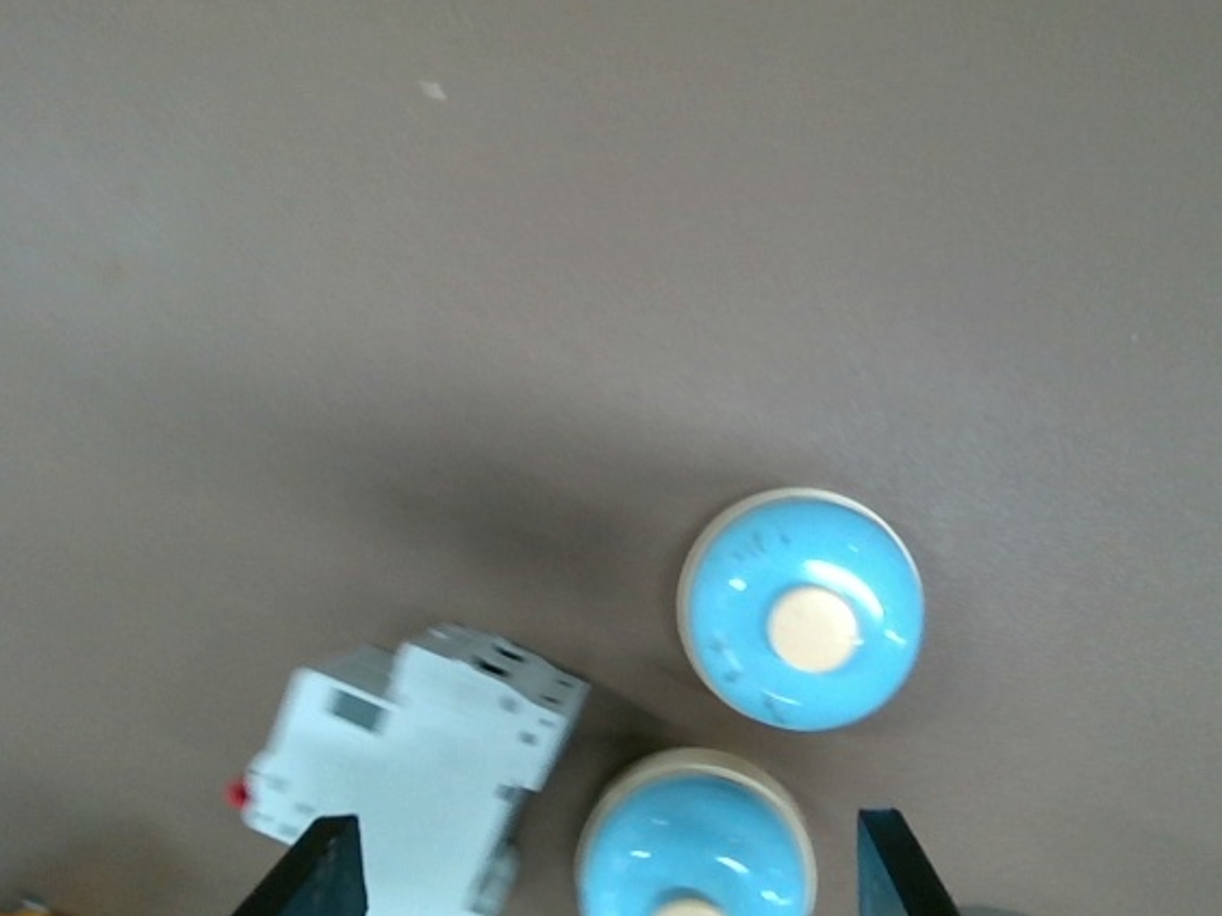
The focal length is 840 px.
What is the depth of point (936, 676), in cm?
23.2
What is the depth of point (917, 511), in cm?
23.0
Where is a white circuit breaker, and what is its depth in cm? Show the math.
Location: (426, 739)
Edge pixels: (273, 728), (513, 824)
Apparent span = sqrt((513 - 273)^2 + (824 - 728)^2) = 258 px
Real span ≈ 6.5 cm
Distance from the camera = focal length * real span / apparent span = 840 * 6.5 / 258 = 21.2 cm
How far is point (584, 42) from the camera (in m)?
0.229
